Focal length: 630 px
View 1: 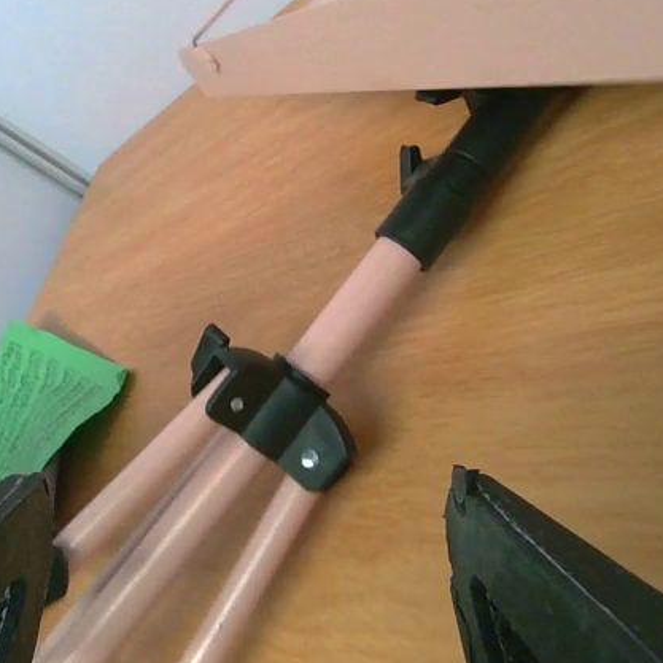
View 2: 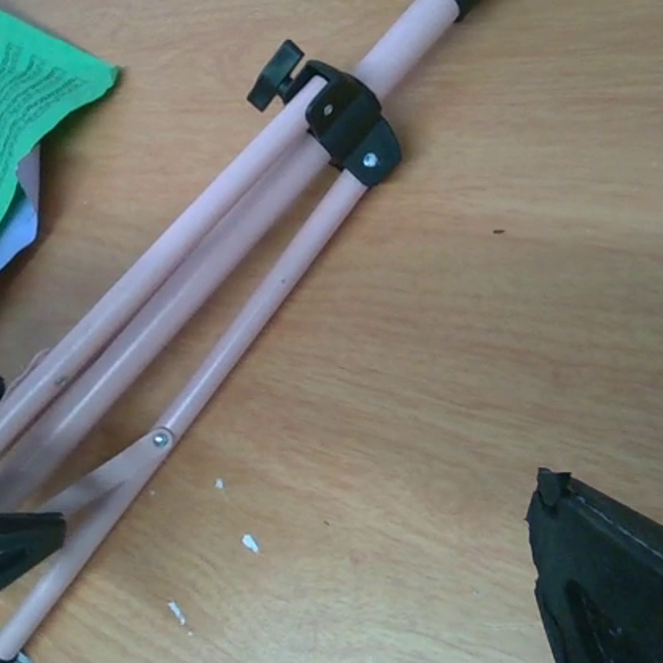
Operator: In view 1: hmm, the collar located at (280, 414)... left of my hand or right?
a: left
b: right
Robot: b
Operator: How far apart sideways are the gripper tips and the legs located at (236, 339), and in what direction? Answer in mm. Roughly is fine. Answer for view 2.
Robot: Left by 6 mm.
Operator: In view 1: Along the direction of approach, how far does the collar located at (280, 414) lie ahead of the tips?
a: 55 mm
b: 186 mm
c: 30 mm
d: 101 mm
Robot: d
